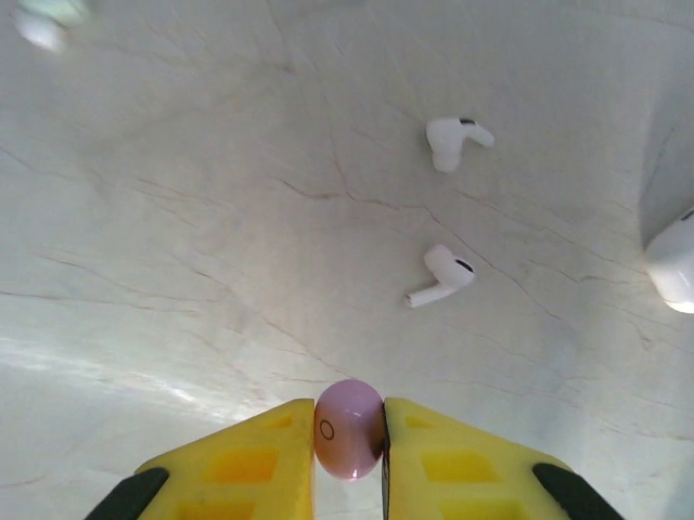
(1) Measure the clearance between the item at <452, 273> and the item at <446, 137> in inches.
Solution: About 1.3 inches.
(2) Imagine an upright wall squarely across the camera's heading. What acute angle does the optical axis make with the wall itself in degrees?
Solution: About 13 deg.
